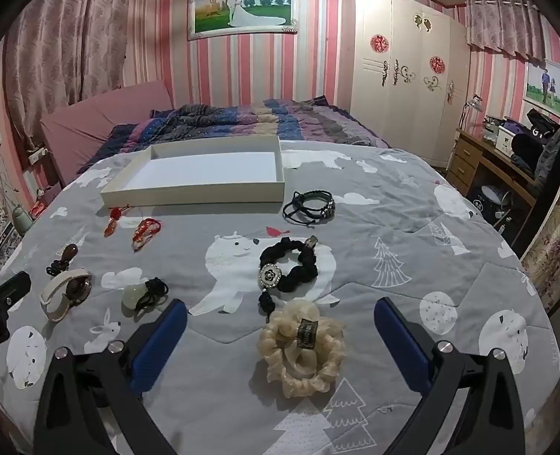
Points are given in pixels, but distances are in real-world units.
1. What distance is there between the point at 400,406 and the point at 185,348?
Estimated: 19.2 cm.
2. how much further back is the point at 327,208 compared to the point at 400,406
19.4 cm, approximately.
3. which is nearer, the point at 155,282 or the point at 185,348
Going with the point at 185,348.
